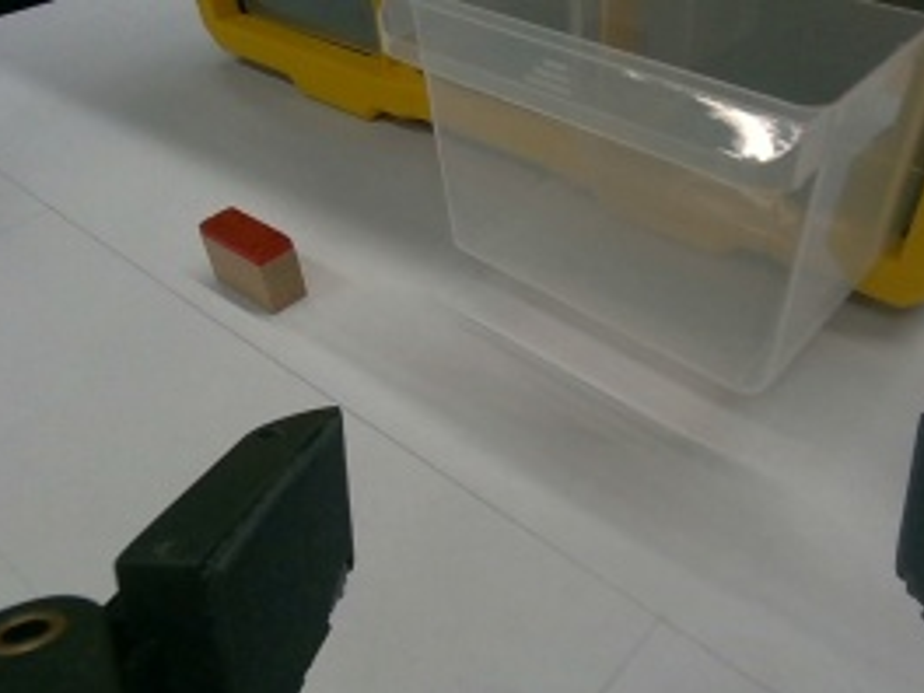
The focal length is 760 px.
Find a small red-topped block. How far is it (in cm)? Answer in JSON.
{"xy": [250, 253], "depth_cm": 25.2}
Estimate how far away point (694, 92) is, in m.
0.148
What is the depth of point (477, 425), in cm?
22.8
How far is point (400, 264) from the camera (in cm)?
28.4
